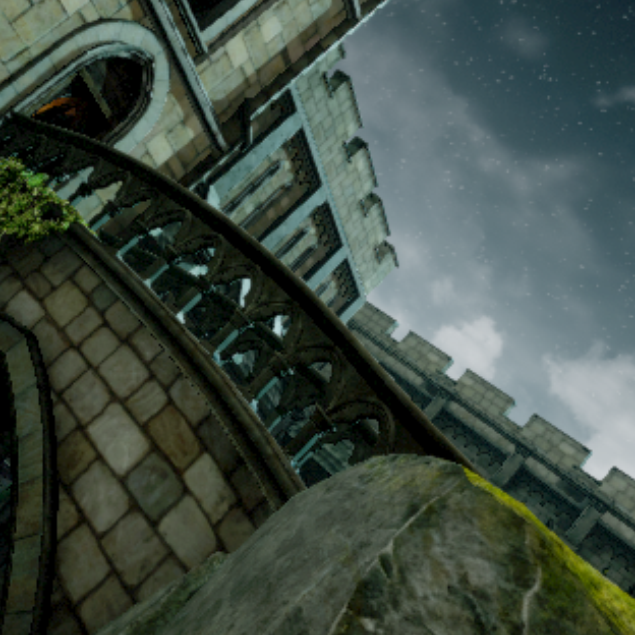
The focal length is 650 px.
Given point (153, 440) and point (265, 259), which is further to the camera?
point (265, 259)

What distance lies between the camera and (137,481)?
5.63 m

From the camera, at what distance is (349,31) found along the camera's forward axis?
572 inches

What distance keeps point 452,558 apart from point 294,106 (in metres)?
17.4

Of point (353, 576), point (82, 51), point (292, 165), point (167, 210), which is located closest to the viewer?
point (353, 576)

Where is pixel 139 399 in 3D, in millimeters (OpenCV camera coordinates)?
(-1701, 751, 6055)

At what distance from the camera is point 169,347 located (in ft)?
20.4

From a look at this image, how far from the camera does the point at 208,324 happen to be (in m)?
10.5

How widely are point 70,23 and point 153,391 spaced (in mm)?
7120

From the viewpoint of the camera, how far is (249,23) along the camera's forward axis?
12.6 meters

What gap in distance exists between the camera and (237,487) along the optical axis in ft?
17.8

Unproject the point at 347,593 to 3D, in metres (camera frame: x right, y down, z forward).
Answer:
(0.06, 0.80, 2.10)

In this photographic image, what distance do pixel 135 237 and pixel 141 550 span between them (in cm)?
364

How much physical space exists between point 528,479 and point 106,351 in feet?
75.3

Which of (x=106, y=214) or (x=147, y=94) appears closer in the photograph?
(x=106, y=214)

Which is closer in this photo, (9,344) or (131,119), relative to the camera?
(9,344)

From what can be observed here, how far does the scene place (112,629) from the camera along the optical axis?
11.4 ft

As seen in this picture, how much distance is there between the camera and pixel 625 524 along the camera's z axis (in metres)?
25.0

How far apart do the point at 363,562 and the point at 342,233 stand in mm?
21213

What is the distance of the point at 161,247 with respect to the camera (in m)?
15.6

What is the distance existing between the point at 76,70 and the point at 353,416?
804 centimetres

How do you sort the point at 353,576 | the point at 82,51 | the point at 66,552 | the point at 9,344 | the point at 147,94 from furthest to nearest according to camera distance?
the point at 147,94 → the point at 82,51 → the point at 9,344 → the point at 66,552 → the point at 353,576

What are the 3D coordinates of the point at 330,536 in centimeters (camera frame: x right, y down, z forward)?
(2, 77, 251)
